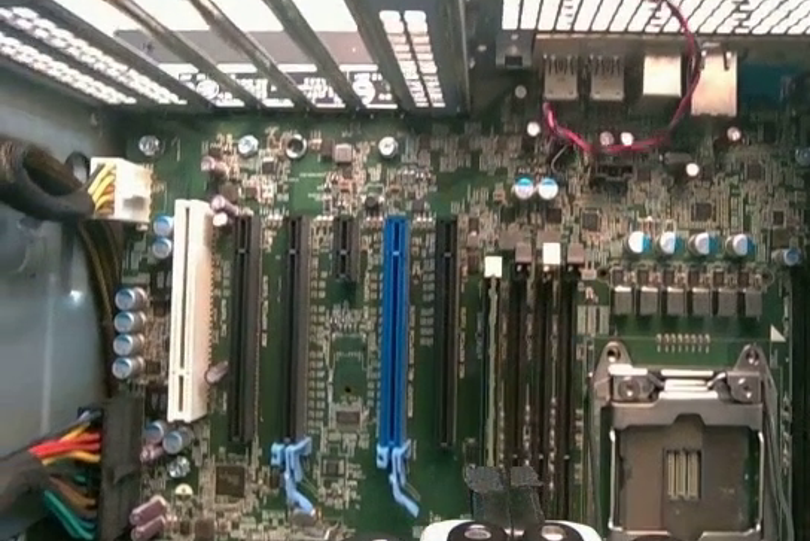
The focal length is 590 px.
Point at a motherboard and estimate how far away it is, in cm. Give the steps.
Location: (381, 304)
Opposite edges: (121, 355), (790, 315)
Size in pixels = √((790 - 121)² + (355 - 315)²) = 670 px
True size ≈ 27.3 cm
Depth = focal length · true size / size in pixels = 590 · 27.3 / 670 = 24.0 cm
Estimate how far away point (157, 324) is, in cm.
24.2
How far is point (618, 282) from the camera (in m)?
0.24
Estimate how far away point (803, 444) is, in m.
0.23
